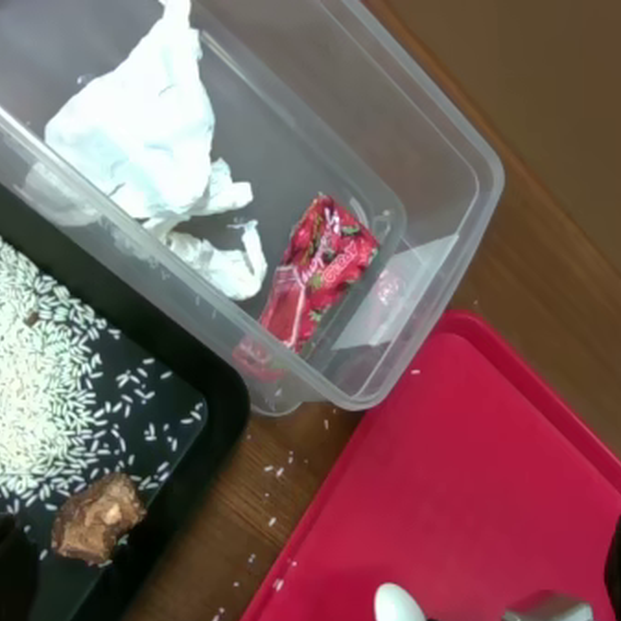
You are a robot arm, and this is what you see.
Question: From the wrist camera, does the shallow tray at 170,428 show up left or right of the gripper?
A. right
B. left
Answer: B. left

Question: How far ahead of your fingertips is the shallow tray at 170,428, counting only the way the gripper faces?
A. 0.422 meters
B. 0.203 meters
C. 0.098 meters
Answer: B. 0.203 meters

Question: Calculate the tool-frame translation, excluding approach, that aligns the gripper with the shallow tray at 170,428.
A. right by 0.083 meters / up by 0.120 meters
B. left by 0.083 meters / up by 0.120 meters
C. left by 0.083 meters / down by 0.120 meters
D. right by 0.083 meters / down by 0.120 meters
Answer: C. left by 0.083 meters / down by 0.120 meters

